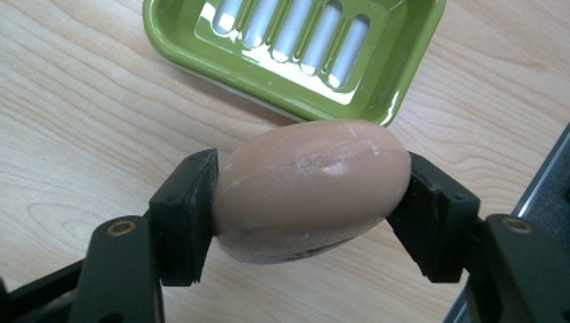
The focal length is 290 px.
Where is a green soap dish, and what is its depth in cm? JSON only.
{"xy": [319, 57], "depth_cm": 16.7}
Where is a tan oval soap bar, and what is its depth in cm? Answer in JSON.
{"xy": [313, 181], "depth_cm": 6.8}
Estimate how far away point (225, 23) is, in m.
0.159
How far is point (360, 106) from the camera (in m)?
0.167
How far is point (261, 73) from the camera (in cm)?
16.3
